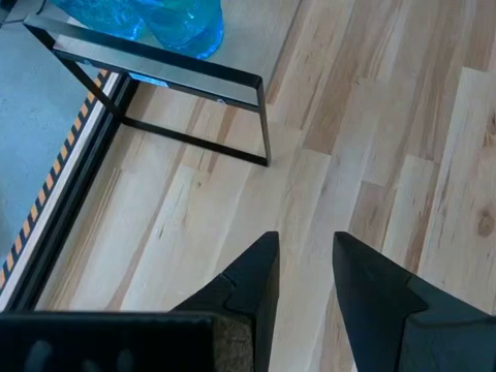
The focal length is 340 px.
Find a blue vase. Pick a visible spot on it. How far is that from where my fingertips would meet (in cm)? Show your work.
Where the fingertips would meet: pixel (311, 247), depth: about 11.0 cm
Blue vase: pixel (182, 21), depth: about 23.9 cm
Forward = object depth - fingertip depth = 23.9 - 11.0 = 12.9 cm
Right of the fingertips: about -8.0 cm
Down from the fingertips: about -14.0 cm
Total distance = sqrt(forward^2 + right^2 + down^2) = sqrt(12.9^2 + (-8.0)^2 + (-14.0)^2) = 20.6 cm
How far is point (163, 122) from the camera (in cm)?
43.5
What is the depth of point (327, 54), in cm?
45.4
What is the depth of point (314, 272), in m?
0.385
